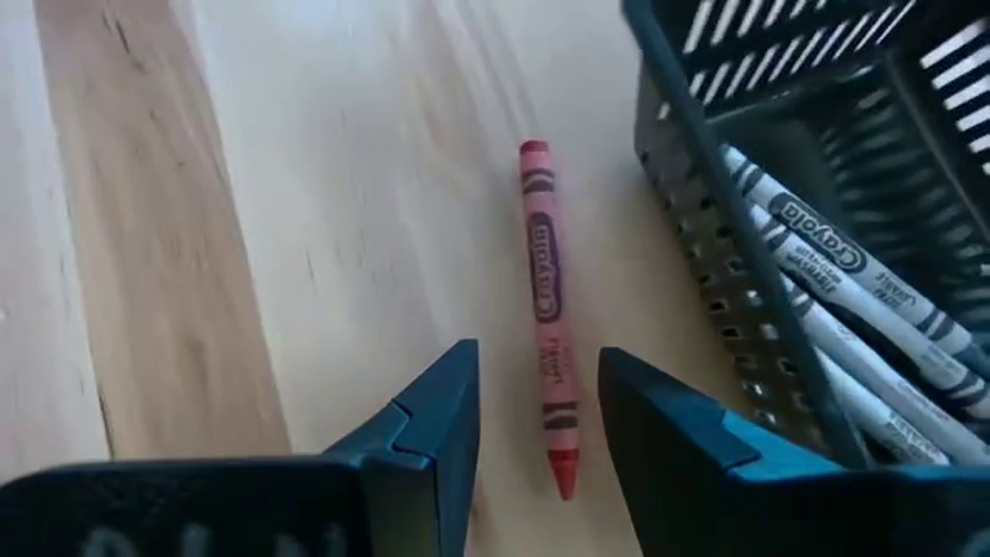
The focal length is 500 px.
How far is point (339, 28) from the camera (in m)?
0.15
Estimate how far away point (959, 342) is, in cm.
12.6
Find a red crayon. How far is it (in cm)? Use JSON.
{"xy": [545, 308], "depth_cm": 13.3}
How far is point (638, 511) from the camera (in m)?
0.09
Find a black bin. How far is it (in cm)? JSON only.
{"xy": [806, 201], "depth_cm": 13.8}
